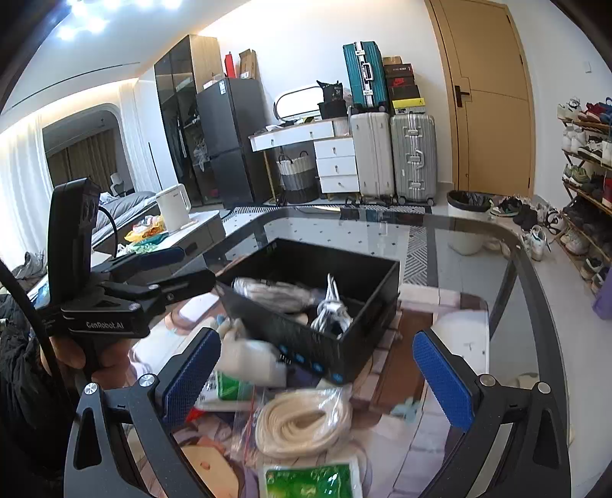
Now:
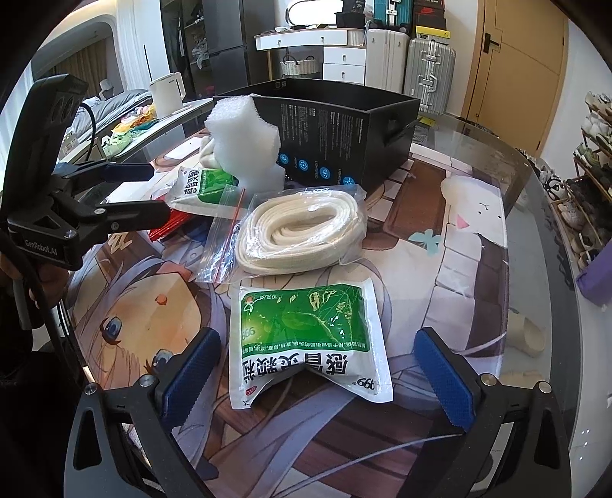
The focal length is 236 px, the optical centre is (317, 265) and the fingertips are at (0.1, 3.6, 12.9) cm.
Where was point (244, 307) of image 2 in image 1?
[268, 480]
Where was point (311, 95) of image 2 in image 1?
[301, 265]
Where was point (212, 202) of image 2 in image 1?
[232, 400]
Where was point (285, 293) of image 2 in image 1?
[295, 472]
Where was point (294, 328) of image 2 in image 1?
[301, 495]
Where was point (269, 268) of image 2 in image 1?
[282, 455]
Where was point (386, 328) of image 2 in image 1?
[366, 491]
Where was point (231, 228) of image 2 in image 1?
[250, 415]
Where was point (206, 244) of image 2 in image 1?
[233, 428]
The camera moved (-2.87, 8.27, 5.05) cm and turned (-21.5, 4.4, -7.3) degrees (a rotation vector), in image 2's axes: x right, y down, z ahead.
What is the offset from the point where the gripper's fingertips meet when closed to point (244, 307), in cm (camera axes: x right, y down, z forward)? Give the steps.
Match in image 1: (268, 480)
Lens distortion: too large to triangulate
Depth ≈ 12.1 cm
Right of the camera ≈ -3.9 cm
Down from the camera ≈ 2.2 cm
Offset = (right, down, depth) - fingertips = (-3.9, 2.2, 12.1) - (0.1, 3.6, 12.9) = (-4.0, -1.4, -0.8) cm
Would the fingertips close on that exact spot? maybe
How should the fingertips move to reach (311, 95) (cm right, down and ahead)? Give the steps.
Match in image 1: (301, 265)
Lens distortion: too large to triangulate
Depth ≈ 23.7 cm
Right of the camera ≈ -0.8 cm
Down from the camera ≈ -21.0 cm
Offset = (right, down, depth) - fingertips = (-0.8, -21.0, 23.7) - (0.1, 3.6, 12.9) = (-0.9, -24.6, 10.8) cm
Would the fingertips close on that exact spot? no
